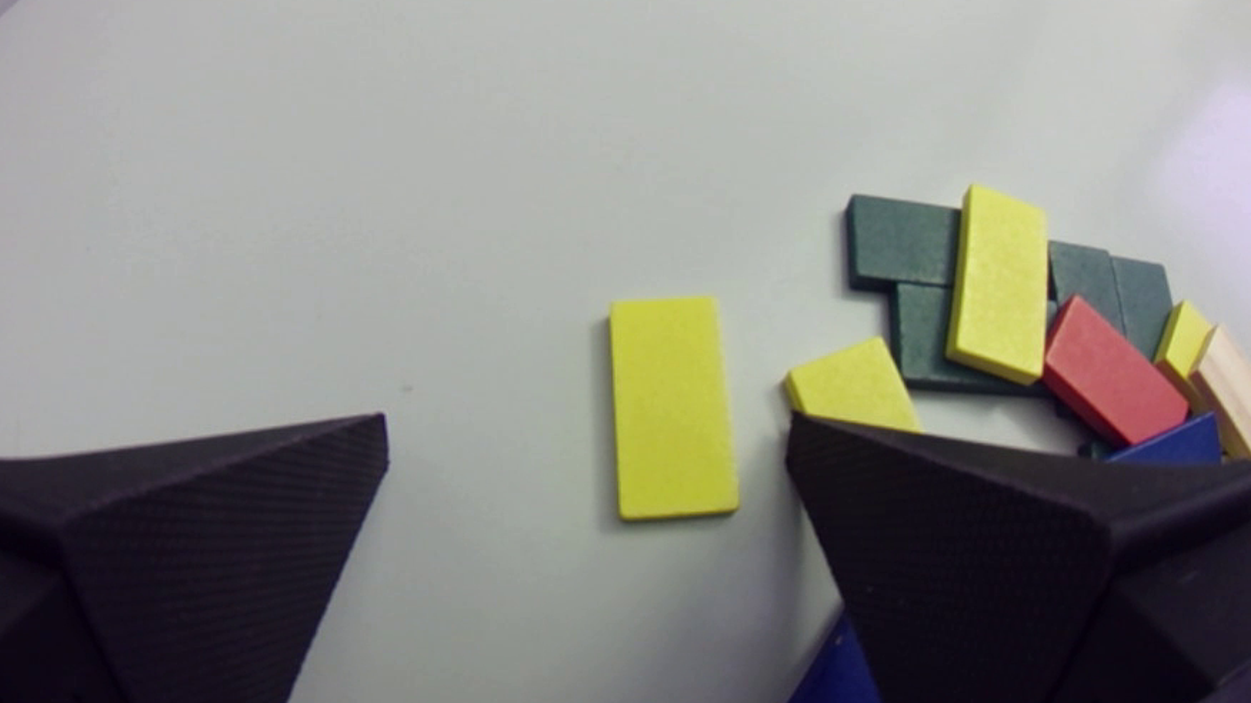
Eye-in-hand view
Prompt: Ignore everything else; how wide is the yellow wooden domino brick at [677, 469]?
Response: 0.021 m

